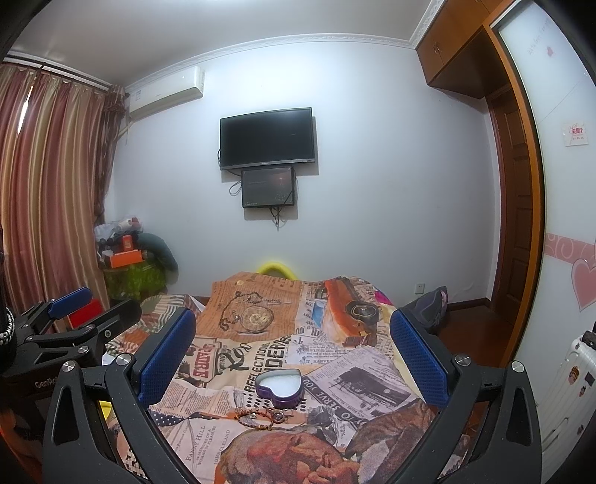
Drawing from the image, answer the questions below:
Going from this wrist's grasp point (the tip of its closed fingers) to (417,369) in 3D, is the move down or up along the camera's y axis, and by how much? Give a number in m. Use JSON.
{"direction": "down", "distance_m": 0.020}

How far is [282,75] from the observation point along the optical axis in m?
1.526

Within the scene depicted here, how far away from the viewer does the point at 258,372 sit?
48.4 centimetres

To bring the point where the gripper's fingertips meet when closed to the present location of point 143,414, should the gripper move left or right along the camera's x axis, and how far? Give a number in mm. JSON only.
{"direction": "left", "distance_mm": 45}

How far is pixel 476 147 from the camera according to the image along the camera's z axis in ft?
4.610

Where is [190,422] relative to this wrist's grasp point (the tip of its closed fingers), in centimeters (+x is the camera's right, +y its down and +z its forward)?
(-17.7, 27.4, 15.9)

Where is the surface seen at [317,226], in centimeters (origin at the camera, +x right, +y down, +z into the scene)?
(20.7, -15.1, 171.1)

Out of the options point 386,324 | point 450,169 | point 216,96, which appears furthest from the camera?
point 216,96

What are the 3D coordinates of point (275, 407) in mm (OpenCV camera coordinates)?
(-28, 313, 366)

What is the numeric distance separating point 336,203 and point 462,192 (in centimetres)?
113.1

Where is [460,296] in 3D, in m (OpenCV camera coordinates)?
(1.576, 0.462, 1.670)

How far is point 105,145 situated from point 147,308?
1.736 meters

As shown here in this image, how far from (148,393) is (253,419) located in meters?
0.363

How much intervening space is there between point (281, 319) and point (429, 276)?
4.827 ft

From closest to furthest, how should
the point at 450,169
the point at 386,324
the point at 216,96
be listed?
the point at 386,324 → the point at 450,169 → the point at 216,96

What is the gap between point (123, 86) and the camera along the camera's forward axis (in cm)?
156.7

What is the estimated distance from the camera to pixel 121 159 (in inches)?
71.02

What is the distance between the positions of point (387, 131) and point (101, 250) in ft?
8.344

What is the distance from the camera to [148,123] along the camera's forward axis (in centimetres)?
172.0

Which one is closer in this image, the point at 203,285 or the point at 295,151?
the point at 295,151

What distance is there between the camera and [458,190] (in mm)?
1508

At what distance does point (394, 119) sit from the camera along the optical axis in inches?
58.50

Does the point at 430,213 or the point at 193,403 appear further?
the point at 430,213

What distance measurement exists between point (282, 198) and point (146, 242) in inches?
45.29

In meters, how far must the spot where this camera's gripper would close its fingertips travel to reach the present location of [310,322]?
0.742

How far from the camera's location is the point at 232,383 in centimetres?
43.0
